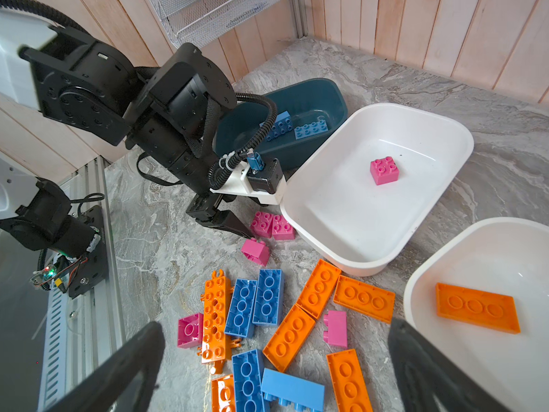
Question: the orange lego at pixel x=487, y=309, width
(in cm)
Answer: 3.4 centimeters

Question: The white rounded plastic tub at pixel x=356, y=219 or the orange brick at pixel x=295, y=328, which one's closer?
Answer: The orange brick

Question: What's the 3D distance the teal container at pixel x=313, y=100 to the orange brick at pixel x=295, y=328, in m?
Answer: 0.400 meters

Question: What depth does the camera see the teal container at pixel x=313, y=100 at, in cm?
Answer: 48.0 centimeters

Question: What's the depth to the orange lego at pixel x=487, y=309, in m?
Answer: 0.231 meters

